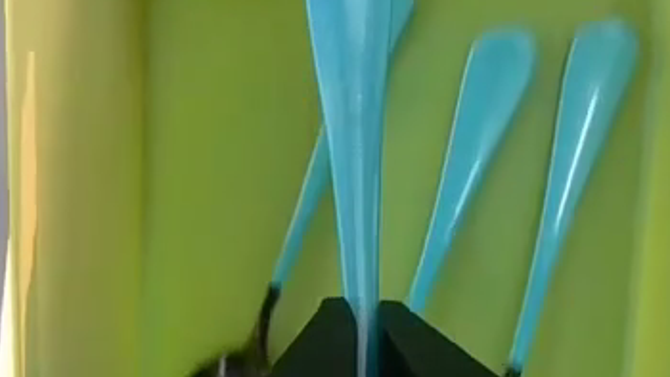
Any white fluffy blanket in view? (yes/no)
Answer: no
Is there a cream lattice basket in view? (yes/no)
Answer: no
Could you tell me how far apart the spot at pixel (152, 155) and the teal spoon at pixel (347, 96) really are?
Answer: Around 117 millimeters.
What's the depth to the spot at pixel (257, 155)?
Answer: The camera is 215 millimeters from the spot at pixel (257, 155).
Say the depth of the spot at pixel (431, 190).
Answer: 206 millimeters.
